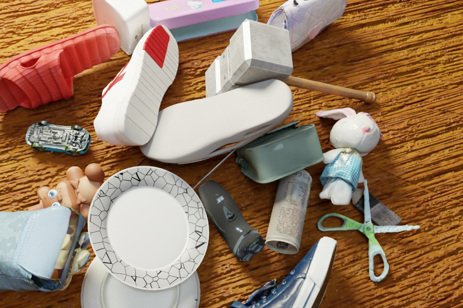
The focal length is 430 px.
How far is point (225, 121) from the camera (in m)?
0.65
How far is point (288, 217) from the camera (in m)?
0.67
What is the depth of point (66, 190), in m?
0.64
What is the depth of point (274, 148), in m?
0.67
